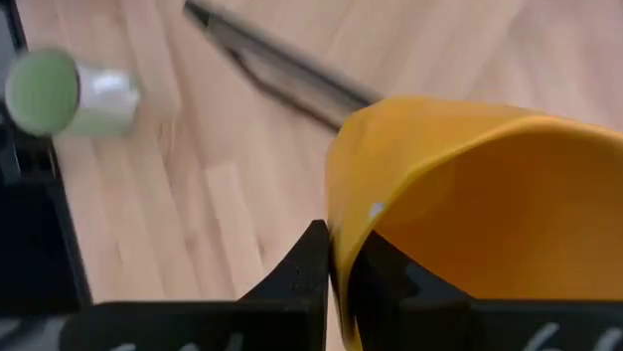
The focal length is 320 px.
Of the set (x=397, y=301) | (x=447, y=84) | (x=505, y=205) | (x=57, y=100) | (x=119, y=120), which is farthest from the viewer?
(x=119, y=120)

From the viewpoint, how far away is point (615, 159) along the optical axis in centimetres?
9.6

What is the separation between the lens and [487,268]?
0.135 m

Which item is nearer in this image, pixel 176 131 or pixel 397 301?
pixel 397 301

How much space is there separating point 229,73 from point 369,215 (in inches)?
14.09

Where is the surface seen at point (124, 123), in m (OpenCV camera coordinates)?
(-0.232, -0.064, 0.395)

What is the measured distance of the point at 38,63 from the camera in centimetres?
31.1

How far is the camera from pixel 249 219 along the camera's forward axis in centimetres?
38.7

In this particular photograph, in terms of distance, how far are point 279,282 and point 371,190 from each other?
0.126ft

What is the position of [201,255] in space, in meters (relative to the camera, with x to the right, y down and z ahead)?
(-0.136, 0.098, 0.394)

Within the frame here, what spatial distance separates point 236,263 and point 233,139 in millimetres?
151

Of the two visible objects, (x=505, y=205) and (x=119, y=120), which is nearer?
(x=505, y=205)

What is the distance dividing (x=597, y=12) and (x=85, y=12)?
23.24 inches

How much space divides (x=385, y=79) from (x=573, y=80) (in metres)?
0.237

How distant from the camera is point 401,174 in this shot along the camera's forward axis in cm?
8.2

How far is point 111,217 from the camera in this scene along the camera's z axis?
409mm

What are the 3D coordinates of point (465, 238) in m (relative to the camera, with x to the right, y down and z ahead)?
(0.069, 0.028, 0.143)

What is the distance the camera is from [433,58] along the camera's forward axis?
0.219m

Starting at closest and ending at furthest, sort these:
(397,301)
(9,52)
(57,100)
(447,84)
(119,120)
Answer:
(397,301)
(447,84)
(57,100)
(119,120)
(9,52)

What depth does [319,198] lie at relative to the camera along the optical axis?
37.7 cm

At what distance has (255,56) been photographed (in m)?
0.231

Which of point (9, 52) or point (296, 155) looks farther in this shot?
point (9, 52)

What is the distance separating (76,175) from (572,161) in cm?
50.3
